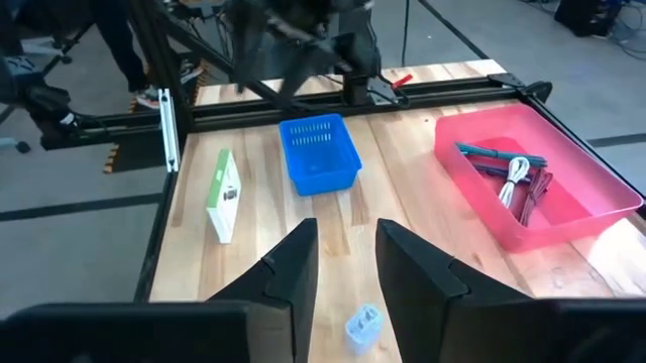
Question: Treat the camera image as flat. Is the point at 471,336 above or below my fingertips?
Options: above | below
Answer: below

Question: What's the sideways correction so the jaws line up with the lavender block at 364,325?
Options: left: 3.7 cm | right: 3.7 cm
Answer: right: 3.7 cm

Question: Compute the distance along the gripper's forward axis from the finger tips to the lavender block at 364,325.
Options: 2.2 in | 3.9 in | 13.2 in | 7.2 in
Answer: 7.2 in

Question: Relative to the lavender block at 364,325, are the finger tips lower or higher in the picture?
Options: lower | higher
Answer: higher

